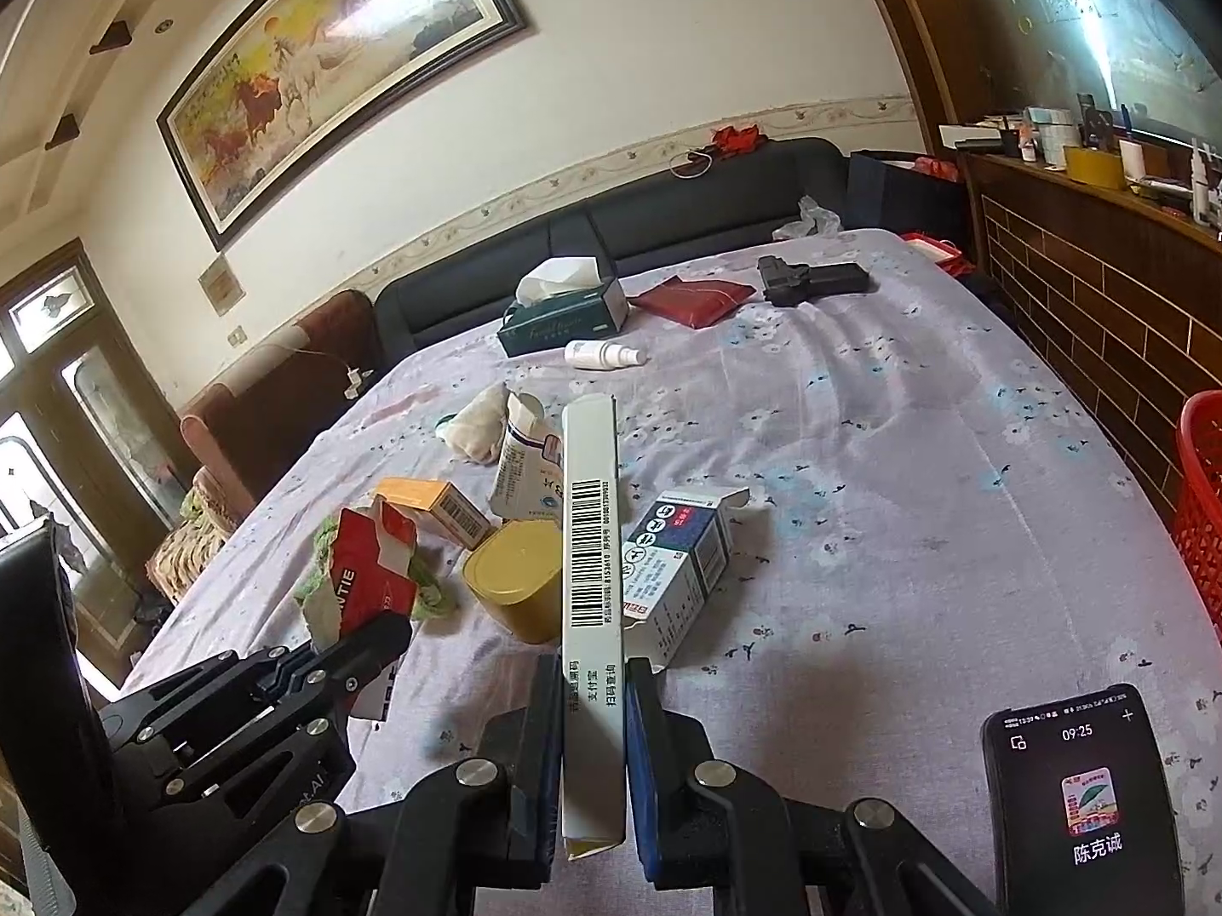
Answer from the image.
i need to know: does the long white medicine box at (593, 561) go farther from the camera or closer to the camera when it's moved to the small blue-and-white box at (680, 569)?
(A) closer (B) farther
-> B
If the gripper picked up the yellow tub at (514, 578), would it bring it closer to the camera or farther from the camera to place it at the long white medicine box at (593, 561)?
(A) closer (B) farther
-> A
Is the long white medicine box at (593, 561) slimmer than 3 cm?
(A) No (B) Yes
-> B
